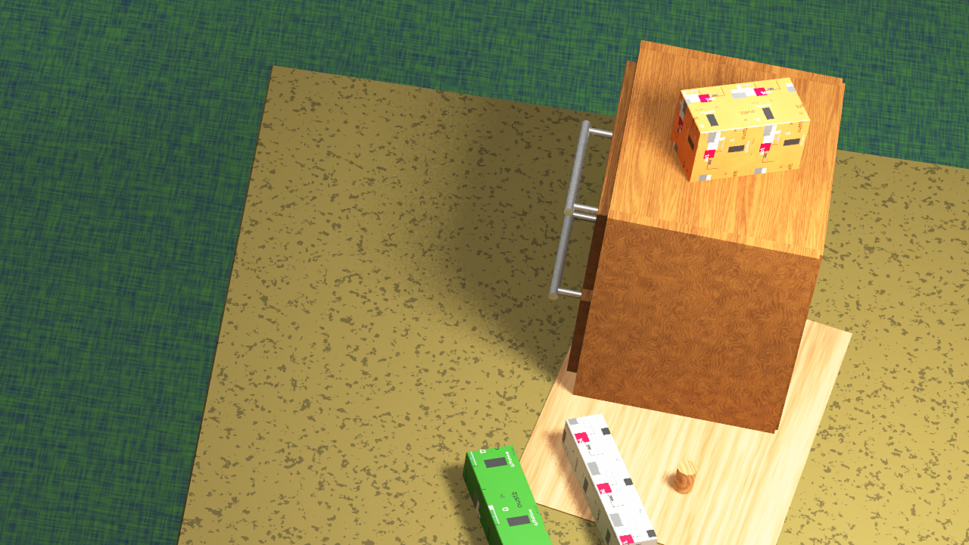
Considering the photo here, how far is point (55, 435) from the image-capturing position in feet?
16.373

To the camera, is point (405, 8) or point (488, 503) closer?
point (488, 503)

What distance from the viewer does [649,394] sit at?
4.063m

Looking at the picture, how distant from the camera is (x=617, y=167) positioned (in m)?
3.965

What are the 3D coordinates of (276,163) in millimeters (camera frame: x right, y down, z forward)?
(-239, -125, 4283)

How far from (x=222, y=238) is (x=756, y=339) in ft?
4.822

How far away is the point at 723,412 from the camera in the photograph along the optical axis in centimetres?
406.5

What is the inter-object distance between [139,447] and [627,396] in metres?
1.115

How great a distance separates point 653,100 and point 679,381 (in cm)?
30.6

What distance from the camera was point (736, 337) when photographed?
3.980 meters

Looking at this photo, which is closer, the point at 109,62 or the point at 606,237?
the point at 606,237

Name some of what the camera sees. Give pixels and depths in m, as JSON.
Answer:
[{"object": "box", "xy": [739, 129], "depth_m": 3.901}]

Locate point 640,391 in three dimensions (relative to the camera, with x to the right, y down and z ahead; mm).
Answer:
(170, 130, 4062)

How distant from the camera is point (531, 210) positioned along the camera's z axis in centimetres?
427.9

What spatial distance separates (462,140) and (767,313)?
0.551 m

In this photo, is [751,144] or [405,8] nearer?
[751,144]

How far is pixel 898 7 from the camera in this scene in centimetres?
580.8

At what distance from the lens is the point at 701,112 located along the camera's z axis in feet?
12.825
